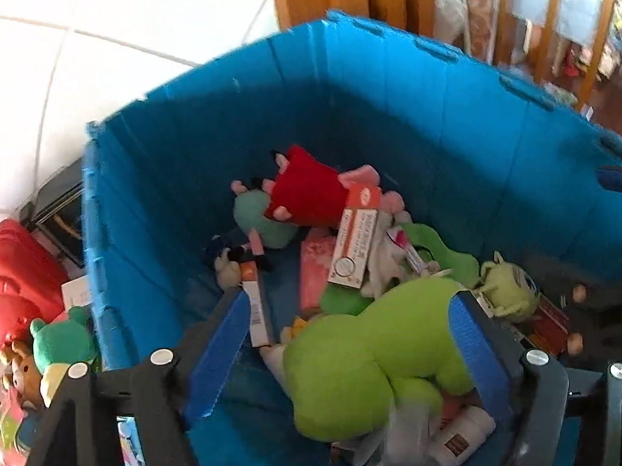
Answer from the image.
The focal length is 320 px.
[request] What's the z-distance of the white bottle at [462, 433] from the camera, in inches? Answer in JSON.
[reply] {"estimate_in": 9.7}
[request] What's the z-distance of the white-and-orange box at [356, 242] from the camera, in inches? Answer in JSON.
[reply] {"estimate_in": 15.5}
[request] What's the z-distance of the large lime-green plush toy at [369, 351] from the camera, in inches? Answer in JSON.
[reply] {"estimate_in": 9.9}
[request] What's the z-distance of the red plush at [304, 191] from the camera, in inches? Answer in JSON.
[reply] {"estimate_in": 16.1}
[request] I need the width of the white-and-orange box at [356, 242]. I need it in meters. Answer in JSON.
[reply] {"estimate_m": 0.042}
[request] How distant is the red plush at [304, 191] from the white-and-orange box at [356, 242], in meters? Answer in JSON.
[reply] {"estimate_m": 0.094}
